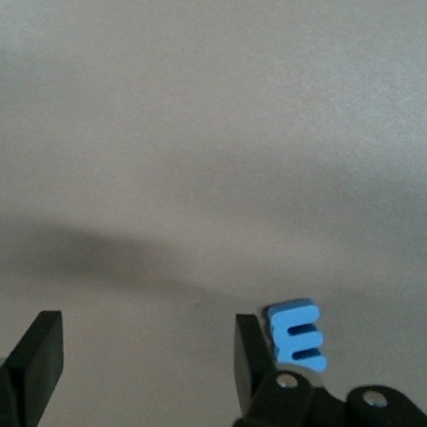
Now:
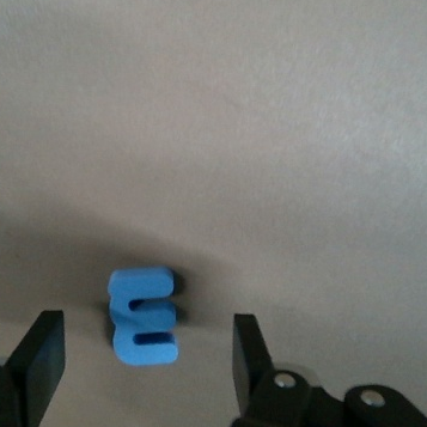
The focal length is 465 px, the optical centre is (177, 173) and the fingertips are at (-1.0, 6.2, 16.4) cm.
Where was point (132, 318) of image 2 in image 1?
[290, 340]
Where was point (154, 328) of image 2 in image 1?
[308, 346]
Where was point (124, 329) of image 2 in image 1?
[285, 348]
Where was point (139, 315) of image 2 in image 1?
[295, 337]
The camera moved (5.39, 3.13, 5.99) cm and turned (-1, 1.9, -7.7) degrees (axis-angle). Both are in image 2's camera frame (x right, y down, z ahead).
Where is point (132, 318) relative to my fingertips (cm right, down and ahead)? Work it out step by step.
Match in image 1: (290, 340)
Lens distortion: small
Corrected for the turn = (290, 340) rotated by (1, -1.9, 7.7) degrees = (251, 342)
Disparity in x = 251 - 132 = 119 px
Pixels from centre = 251 - 177 = 74 px
Depth = (focal length * move right - pixels from centre * move ahead) / disparity = (465 * 5.39 - 74 * 5.99) / 119 = (2506.35 - 443.26) / 119 = 2063.09 / 119 = 17.3 cm
Right of the camera = (x - centre x) * depth / focal length = (132 - 177) * 17.3 / 465 = -1.7 cm
Down from the camera = (y - centre y) * depth / focal length = (318 - 173) * 17.3 / 465 = 5.4 cm
From the fingertips = (right, down, depth) - fingertips = (-1.7, 5.4, 17.3) - (-1.0, 6.2, 16.4) = (-0.7, -0.8, 0.9) cm
Between the fingers? maybe
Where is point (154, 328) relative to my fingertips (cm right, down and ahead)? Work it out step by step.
Match in image 1: (308, 346)
Lens distortion: small
Corrected for the turn = (308, 346) rotated by (1, -1.9, 7.7) degrees = (267, 350)
Disparity in x = 267 - 154 = 113 px
Pixels from centre = 267 - 177 = 90 px
Depth = (focal length * move right - pixels from centre * move ahead) / disparity = (465 * 5.39 - 90 * 5.99) / 113 = (2506.35 - 539.1) / 113 = 1967.25 / 113 = 17.4 cm
Right of the camera = (x - centre x) * depth / focal length = (154 - 177) * 17.4 / 465 = -0.9 cm
Down from the camera = (y - centre y) * depth / focal length = (328 - 173) * 17.4 / 465 = 5.8 cm
From the fingertips = (right, down, depth) - fingertips = (-0.9, 5.8, 17.4) - (-1.0, 6.2, 16.4) = (0.1, -0.4, 1.0) cm
Between the fingers? maybe
